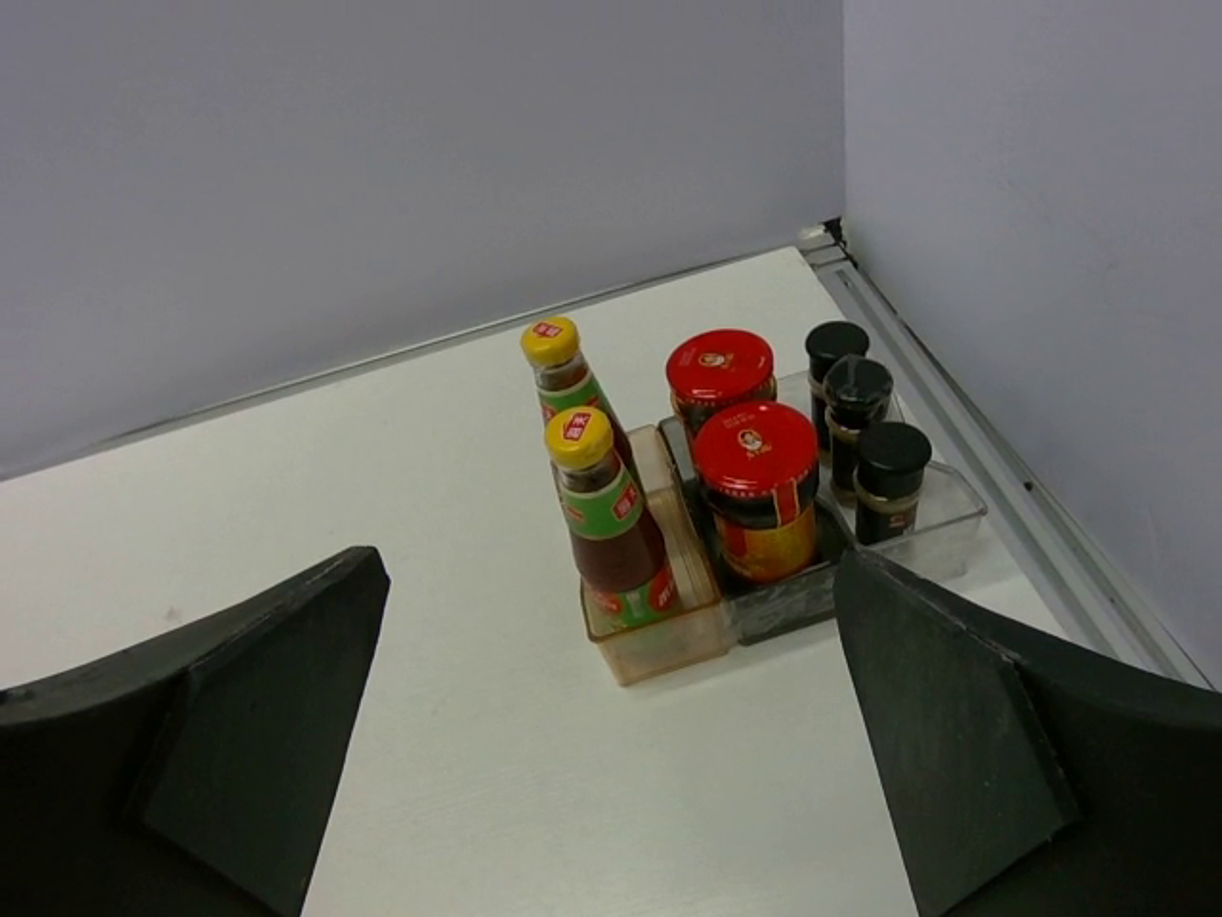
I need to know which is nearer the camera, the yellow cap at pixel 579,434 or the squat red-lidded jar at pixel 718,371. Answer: The yellow cap
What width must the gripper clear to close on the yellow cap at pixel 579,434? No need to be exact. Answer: 0.03 m
